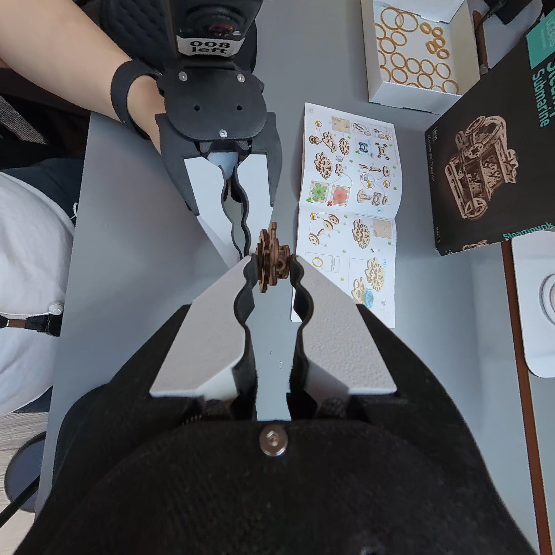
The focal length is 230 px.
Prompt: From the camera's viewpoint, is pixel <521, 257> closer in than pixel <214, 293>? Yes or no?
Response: no

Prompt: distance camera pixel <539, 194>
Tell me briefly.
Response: By my estimate, pixel <539, 194> is 22.3cm from the camera.

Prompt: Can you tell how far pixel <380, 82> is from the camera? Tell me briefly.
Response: From the lens, pixel <380, 82> is about 32.4cm away.

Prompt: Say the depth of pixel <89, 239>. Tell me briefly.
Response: The picture puts pixel <89, 239> at a depth of 25.4cm.

